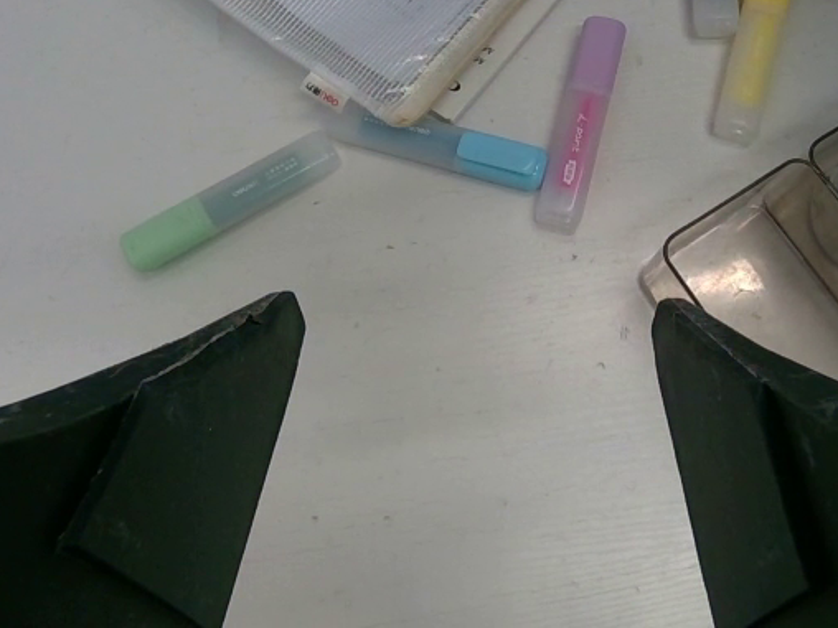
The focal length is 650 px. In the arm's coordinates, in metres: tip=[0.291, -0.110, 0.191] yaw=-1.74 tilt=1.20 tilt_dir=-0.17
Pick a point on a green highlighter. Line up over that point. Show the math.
Green highlighter: pixel (231, 203)
Where the gripper would land: (490, 384)
Gap right in the image ≈ -0.134 m
Gap up in the image ≈ 0.090 m
Image right, in the arm's axes = (cos(yaw), sin(yaw)) = (cos(-1.74), sin(-1.74)) = (-0.168, -0.986)
Image up, in the arm's axes = (-sin(yaw), cos(yaw)) = (0.986, -0.168)
Move = gap right * image right + gap up * image up = -0.134 * (-0.168, -0.986) + 0.090 * (0.986, -0.168) = (0.111, 0.117) m
Goal = tip + move = (0.291, -0.110) + (0.111, 0.117) = (0.402, 0.007) m
Length of the move = sqrt(0.111^2 + 0.117^2) = 0.161 m
Lined up before moving (within 0.02 m)? 0.161 >= 0.02, so no
